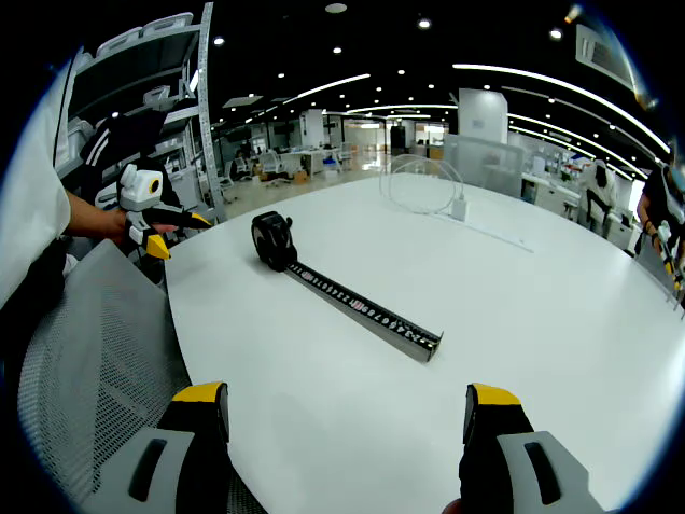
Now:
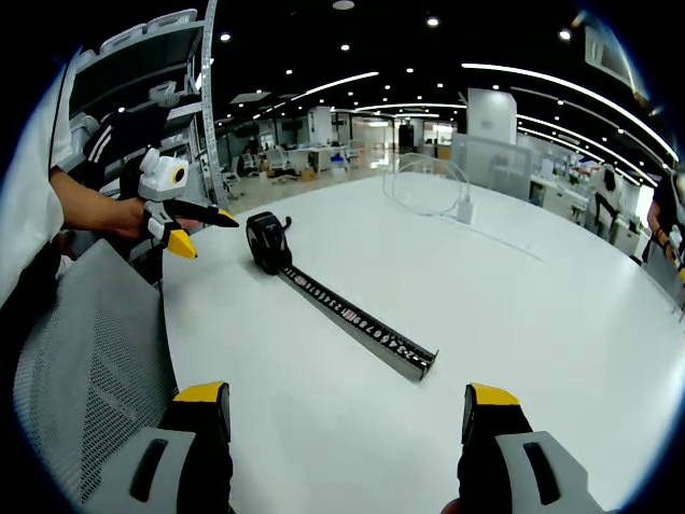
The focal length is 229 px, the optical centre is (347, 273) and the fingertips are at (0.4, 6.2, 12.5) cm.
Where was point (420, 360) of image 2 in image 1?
[427, 342]
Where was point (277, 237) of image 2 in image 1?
[284, 235]
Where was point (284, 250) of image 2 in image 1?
[290, 247]
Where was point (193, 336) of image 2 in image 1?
[200, 334]
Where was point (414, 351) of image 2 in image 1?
[420, 335]
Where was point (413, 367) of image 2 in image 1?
[420, 349]
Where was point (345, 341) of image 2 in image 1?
[351, 330]
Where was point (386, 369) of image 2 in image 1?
[393, 352]
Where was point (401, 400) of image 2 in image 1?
[405, 386]
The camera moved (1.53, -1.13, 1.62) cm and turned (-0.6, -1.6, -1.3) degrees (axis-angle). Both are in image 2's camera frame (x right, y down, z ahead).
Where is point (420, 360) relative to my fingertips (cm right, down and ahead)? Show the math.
Match in image 1: (427, 342)
Lens distortion: too large to triangulate
Estimated depth ≈ 18.4 cm
Right of the camera ≈ 6.4 cm
Down from the camera ≈ 7.7 cm
Offset = (right, down, depth) − fingertips = (6.4, 7.7, 18.4) − (0.4, 6.2, 12.5) = (6.0, 1.5, 5.9) cm
Would closing now pinch that exact spot? no
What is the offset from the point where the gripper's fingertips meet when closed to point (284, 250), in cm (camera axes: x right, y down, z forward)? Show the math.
Match in image 1: (290, 247)
Lens distortion: small
With the camera's turn undone = (290, 247) rotated by (0.6, 1.6, 1.3) degrees = (297, 244)
Disparity in x = 297 − 284 = 13 px
Pixels from centre = 297 − 347 = -50 px
Depth = (focal length × move right − pixels from centre × move ahead) / disparity = (229 × 1.53 − (-50) × 1.62) / 13 = (350.37 − (-81)) / 13 = 431.37 / 13 = 33.2 cm
Right of the camera ≈ -9.4 cm
Down from the camera ≈ -3.4 cm
Offset = (right, down, depth) − fingertips = (-9.4, -3.4, 33.2) − (0.4, 6.2, 12.5) = (-9.8, -9.6, 20.7) cm
Would closing now pinch that exact spot? no
